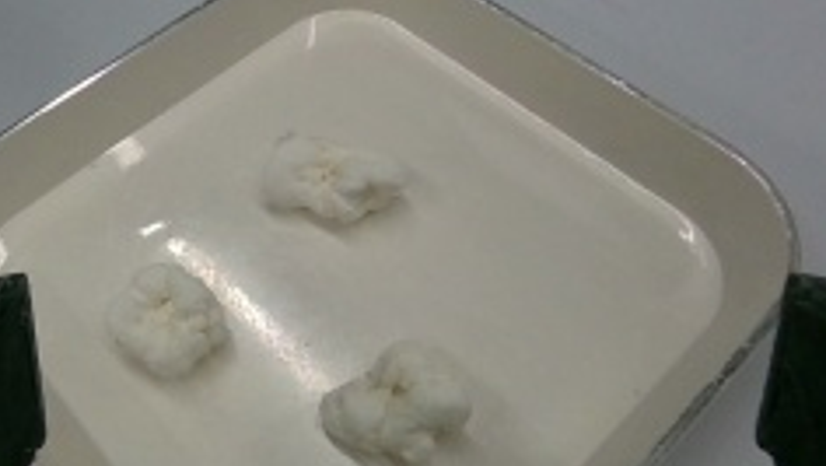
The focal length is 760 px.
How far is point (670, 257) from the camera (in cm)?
16.8
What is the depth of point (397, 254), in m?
0.17
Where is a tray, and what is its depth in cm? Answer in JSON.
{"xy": [670, 159], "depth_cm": 17.1}
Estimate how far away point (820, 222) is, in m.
0.17
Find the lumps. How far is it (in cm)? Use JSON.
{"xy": [397, 404], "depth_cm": 14.2}
